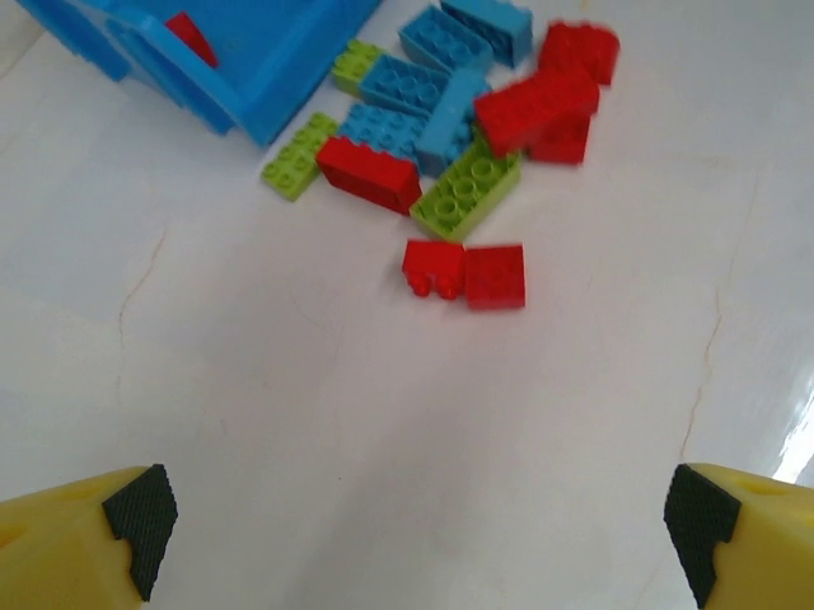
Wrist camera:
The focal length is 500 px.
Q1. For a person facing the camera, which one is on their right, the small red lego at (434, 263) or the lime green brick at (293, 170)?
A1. the lime green brick

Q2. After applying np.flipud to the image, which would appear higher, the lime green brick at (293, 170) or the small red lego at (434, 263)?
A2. the small red lego

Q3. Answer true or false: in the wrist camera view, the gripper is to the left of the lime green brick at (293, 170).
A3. false

